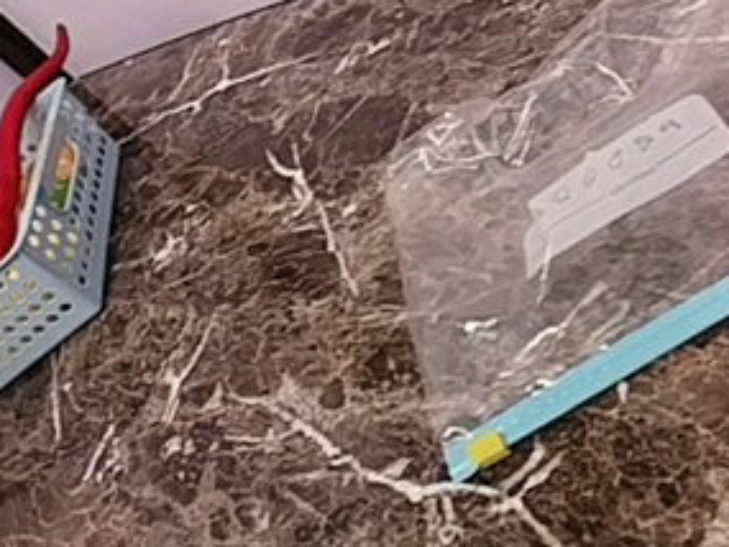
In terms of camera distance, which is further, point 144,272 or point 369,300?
point 144,272

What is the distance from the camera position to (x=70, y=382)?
57.1 centimetres

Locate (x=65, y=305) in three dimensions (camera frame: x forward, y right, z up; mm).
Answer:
(576, -204, -18)

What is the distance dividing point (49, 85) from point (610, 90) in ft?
1.570

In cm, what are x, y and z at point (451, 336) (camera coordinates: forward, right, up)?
(38.3, 3.8, -2.7)

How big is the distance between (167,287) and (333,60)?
18.8 centimetres

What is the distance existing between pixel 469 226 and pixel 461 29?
0.174 metres

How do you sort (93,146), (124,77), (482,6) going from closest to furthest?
(482,6) → (93,146) → (124,77)

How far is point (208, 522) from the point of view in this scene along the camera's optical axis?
417 millimetres

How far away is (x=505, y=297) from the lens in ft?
1.231

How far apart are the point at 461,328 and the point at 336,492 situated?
0.091 m

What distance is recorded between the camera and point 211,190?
1.934 feet

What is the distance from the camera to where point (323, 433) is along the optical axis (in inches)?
15.80

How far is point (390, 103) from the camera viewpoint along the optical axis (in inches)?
20.45

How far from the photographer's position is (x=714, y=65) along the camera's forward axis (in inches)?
14.10

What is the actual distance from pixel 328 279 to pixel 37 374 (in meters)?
0.272

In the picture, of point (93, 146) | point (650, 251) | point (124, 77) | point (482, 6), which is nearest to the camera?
point (650, 251)

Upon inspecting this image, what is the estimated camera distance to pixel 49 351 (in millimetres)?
603

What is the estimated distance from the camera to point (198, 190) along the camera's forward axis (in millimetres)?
600

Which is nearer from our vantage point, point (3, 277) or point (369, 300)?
point (369, 300)

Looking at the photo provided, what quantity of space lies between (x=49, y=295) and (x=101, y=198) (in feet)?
0.371

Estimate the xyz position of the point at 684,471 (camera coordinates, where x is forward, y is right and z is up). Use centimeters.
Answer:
(28.6, 11.1, -6.9)

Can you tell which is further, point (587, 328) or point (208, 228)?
point (208, 228)
